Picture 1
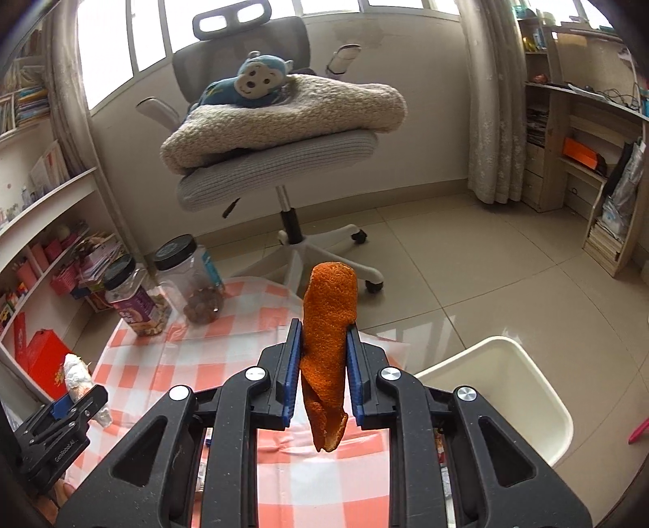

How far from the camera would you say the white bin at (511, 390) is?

Roughly 27.9 cm from the viewpoint.

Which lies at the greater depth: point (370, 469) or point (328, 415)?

Point (370, 469) is farther.

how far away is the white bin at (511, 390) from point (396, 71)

approx 130.0 cm

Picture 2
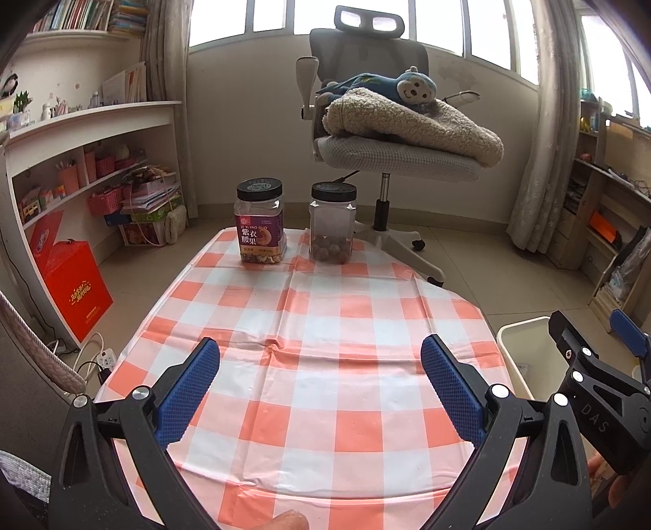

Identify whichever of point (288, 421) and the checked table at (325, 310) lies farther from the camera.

The more distant is the checked table at (325, 310).

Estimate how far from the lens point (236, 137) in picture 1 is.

It's roughly 41.5 cm from the lens.

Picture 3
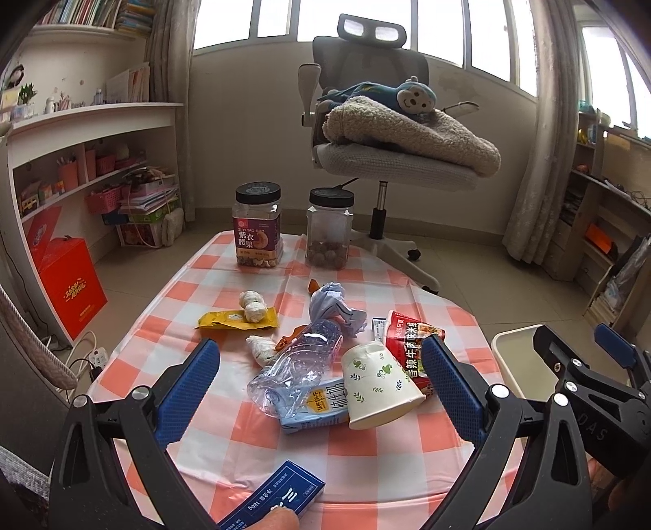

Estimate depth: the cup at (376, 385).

Its depth is about 21.7 cm.

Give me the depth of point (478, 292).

94.9 cm.

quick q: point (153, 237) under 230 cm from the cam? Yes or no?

Yes.

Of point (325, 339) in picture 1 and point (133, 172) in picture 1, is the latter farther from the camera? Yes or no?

Yes.

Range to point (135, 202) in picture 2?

I'd estimate 94.4 cm.

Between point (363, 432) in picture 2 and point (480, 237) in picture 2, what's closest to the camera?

Pretty sure it's point (363, 432) in picture 2.

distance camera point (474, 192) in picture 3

It's roughly 125.6 cm from the lens.

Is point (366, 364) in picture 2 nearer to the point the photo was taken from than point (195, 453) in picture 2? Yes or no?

No.

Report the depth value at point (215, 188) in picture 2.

Maybe 131.7 cm.

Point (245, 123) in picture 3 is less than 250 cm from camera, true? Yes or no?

Yes.

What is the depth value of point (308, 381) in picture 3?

Depth: 25.9 cm.

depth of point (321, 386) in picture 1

It's 9.5 cm away.

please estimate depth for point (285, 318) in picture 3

Its depth is about 40.5 cm.

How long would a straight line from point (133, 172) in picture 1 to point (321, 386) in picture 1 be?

~146.0 cm

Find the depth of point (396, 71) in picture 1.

Its depth is about 90.7 cm.

